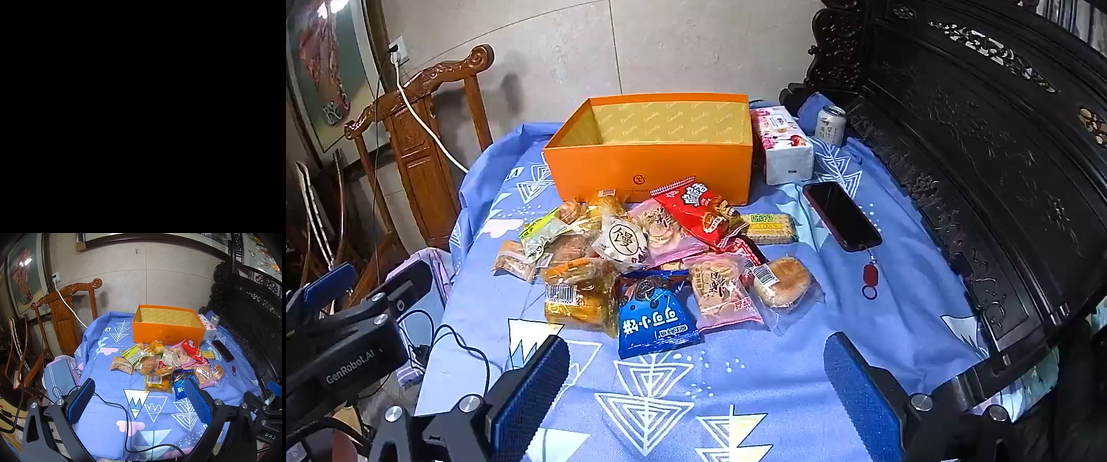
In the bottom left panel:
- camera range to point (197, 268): 0.496m.
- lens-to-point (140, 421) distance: 0.270m.
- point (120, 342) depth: 0.535m.
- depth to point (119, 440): 0.225m.
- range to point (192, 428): 0.230m.
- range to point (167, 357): 0.367m.
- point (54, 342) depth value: 0.923m.
